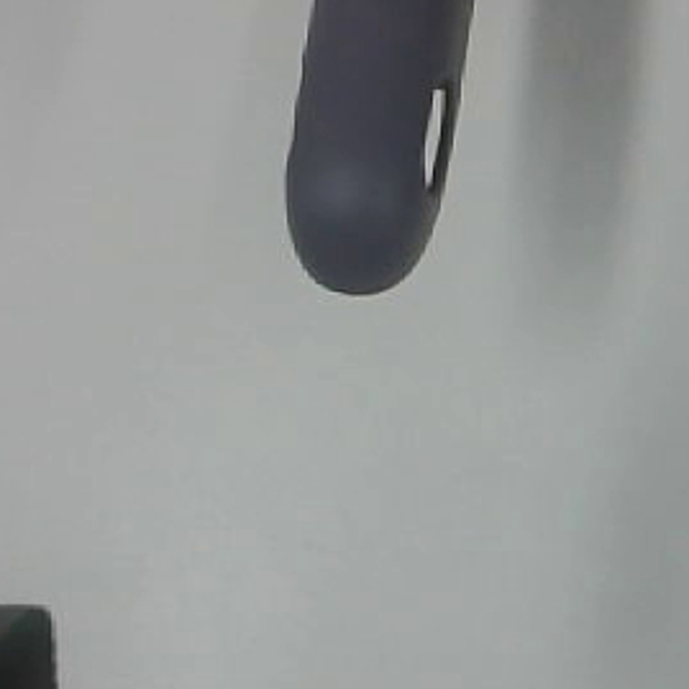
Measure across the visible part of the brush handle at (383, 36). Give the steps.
Actual span ≈ 2.9 cm
Endpoints: (311, 25), (465, 49)
Apparent span = √((465 − 311)² + (49 − 25)²) = 156 px
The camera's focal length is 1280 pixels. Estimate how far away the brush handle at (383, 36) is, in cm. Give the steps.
Depth = focal length × actual span ÷ apparent span = 1280 × 2.9 ÷ 156 = 23.8 cm
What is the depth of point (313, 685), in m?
0.352
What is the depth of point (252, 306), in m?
0.366
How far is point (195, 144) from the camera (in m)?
0.374
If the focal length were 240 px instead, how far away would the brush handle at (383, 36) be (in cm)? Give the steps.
Depth = focal length × actual span ÷ apparent span = 240 × 2.9 ÷ 156 = 4.5 cm
